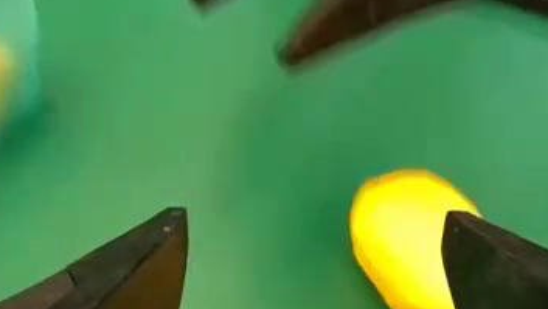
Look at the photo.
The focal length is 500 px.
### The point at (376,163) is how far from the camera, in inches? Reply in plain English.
Somewhere near 11.0 in.

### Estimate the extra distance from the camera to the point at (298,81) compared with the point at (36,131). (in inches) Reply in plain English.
About 2.2 in.

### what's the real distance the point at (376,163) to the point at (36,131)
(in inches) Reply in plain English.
Straight line: 7.2 in.

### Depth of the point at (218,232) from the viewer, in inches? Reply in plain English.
I'd say 9.2 in.

